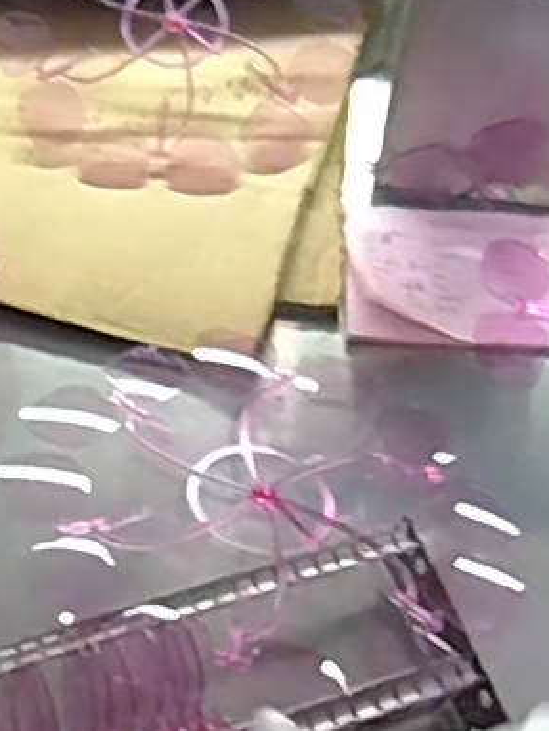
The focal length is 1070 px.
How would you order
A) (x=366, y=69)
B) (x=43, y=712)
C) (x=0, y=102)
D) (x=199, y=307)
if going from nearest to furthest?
(x=43, y=712) < (x=199, y=307) < (x=0, y=102) < (x=366, y=69)

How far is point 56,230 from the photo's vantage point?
784 mm

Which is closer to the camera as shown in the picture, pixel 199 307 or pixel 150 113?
pixel 199 307

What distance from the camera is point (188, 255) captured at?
778 mm

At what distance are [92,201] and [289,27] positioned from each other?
0.224 m

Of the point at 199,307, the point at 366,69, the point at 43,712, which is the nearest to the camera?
the point at 43,712

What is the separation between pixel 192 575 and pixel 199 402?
12.1 cm

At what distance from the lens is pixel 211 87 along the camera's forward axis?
85.5 cm

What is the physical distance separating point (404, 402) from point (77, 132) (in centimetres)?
33.2

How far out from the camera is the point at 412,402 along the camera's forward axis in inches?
29.31

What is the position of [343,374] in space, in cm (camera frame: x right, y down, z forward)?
(4.7, 0.5, 76.6)

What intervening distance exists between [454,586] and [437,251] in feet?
0.817

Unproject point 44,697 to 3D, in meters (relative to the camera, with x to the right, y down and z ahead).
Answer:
(-0.115, 0.164, 0.539)

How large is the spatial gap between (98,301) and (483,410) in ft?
0.908

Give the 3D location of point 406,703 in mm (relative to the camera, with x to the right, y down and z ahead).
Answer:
(66, 170, 572)

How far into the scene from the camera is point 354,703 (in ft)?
1.874

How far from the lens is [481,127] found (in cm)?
81.5

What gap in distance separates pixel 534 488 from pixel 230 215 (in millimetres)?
288

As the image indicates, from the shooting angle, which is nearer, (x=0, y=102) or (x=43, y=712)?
(x=43, y=712)

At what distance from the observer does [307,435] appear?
2.378 feet

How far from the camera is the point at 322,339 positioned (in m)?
0.766

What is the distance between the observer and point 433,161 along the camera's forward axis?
0.821m
